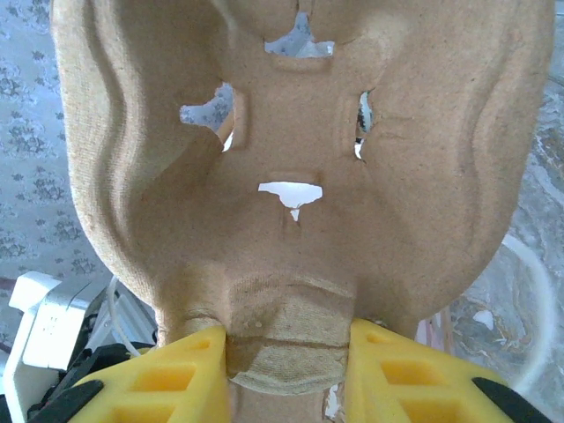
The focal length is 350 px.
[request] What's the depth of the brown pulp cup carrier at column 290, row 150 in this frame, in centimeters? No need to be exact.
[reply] It's 11 cm away.
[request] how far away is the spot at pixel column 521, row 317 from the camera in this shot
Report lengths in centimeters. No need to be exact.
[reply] Depth: 37 cm.
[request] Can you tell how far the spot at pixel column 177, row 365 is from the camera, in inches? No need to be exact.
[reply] Its depth is about 3 in.
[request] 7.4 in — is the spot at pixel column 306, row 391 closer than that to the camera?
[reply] yep
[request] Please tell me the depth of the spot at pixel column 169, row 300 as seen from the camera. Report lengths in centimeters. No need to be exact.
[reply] The depth is 9 cm.
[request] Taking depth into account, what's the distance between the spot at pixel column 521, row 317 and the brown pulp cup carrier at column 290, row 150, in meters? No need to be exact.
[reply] Roughly 0.39 m.
